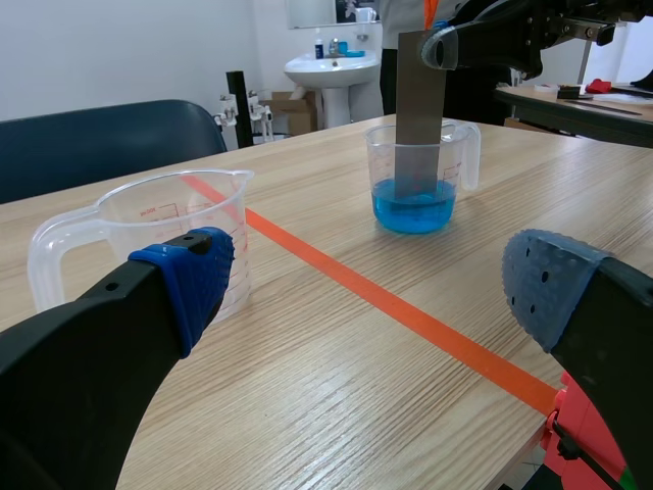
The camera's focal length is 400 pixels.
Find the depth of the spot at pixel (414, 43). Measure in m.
Its depth is about 0.324 meters.
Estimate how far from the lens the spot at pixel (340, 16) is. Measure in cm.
The spot at pixel (340, 16) sits about 232.8 centimeters away.
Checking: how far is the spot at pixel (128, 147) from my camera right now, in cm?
I'd say 67.4 centimeters.
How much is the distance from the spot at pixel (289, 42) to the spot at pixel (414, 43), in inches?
Estimated: 94.0 inches.
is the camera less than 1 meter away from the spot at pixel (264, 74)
No
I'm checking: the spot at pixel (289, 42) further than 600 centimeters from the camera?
No
